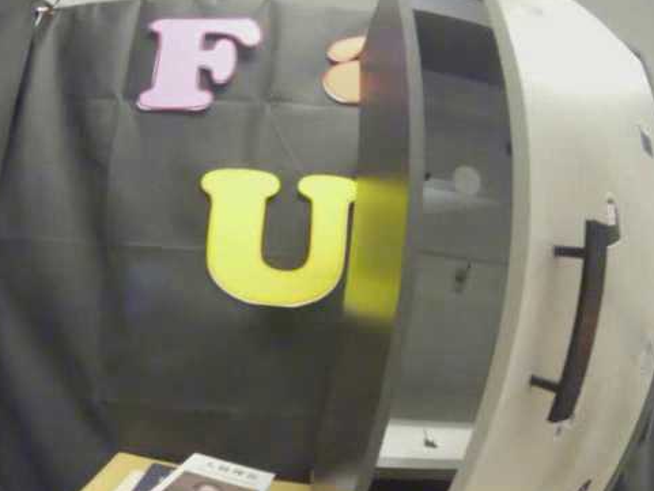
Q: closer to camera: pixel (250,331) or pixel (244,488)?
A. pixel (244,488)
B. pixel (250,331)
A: A
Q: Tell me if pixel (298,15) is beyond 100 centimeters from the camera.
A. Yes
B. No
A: B
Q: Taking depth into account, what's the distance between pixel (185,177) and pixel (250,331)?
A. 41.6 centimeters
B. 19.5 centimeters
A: B
